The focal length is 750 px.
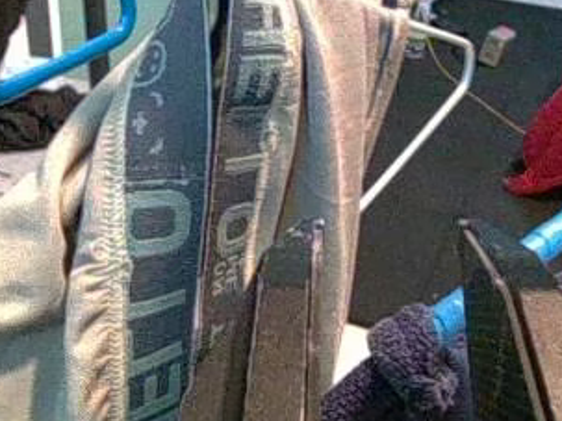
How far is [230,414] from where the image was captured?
7.6 cm

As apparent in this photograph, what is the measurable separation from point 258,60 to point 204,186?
27 millimetres

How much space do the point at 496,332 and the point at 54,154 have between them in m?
0.095

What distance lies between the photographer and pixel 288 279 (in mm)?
90

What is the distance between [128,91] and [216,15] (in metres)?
0.022

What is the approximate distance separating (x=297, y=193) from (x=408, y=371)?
0.046m

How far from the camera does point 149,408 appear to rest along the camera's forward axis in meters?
0.143

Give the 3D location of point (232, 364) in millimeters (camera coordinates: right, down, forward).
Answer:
(-5, 16, 81)

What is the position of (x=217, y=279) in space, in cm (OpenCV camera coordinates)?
(-1.2, 1.3, 14.2)

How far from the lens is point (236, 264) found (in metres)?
0.144

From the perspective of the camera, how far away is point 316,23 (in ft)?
0.555

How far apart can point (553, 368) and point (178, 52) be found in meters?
0.091

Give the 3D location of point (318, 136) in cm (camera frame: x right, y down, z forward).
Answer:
(0.9, -1.7, 17.1)

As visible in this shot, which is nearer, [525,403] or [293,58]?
[525,403]

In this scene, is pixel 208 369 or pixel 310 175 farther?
pixel 310 175

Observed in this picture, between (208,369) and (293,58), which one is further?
(293,58)

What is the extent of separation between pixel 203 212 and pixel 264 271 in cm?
5.1

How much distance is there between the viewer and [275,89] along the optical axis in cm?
15.2

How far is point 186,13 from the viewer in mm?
140

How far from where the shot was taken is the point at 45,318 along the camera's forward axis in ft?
0.461

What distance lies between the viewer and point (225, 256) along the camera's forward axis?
5.62 inches
